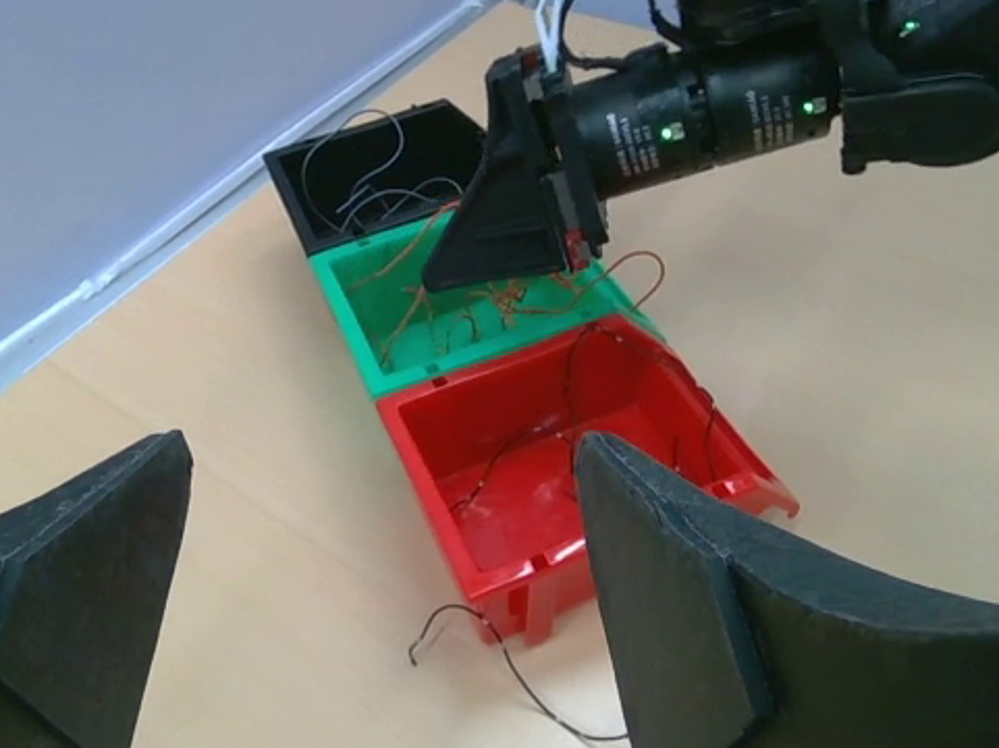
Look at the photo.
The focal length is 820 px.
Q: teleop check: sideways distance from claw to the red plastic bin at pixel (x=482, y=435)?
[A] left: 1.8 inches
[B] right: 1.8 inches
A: B
